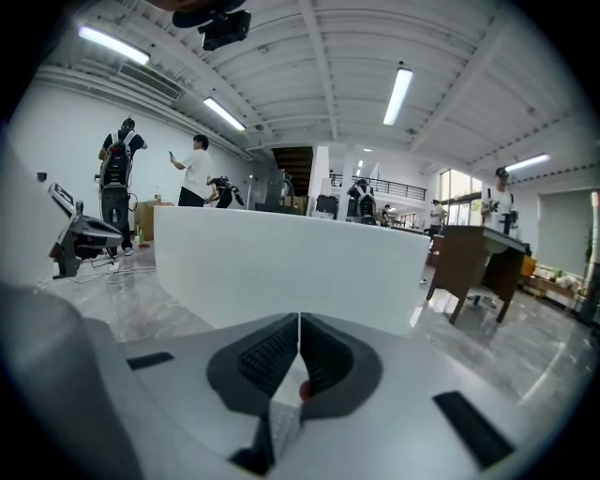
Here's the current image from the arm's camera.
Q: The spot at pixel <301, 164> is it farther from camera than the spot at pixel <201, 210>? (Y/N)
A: Y
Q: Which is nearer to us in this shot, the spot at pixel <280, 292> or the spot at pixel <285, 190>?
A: the spot at pixel <280, 292>
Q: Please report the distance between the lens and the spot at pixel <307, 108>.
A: 2.086 m
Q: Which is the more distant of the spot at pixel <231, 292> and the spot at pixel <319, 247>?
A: the spot at pixel <231, 292>
